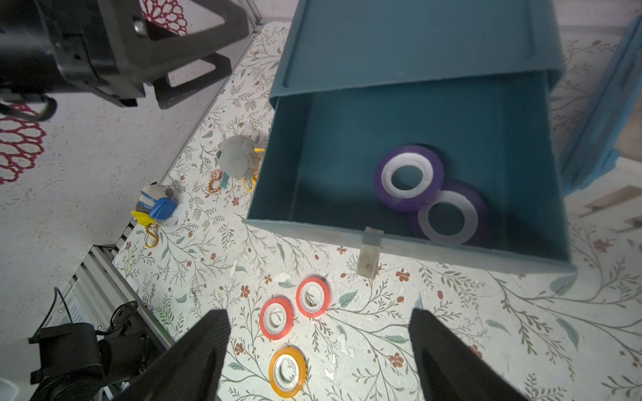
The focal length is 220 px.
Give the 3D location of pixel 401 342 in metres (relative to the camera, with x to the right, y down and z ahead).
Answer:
(0.107, 0.175, 0.288)

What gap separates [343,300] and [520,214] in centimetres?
24.4

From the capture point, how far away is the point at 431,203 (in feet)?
0.59

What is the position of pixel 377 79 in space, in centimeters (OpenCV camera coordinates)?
(4.2, -7.7, 15.8)

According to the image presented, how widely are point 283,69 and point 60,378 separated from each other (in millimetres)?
437

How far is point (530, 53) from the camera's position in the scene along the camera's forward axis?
127 millimetres

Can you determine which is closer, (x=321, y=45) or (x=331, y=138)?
(x=321, y=45)

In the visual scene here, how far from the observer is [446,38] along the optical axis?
0.15m

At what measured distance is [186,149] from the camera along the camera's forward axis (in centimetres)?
56.8

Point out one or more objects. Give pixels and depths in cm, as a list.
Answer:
- open teal drawer (333, 139): 23.4 cm

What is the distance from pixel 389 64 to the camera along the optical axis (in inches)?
6.33

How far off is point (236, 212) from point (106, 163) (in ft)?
1.19

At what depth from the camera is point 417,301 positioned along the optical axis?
0.30 meters

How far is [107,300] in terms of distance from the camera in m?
0.48

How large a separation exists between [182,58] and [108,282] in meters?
0.59

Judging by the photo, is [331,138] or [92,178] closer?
[331,138]

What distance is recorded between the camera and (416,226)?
179 mm

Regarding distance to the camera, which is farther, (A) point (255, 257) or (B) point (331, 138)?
(A) point (255, 257)
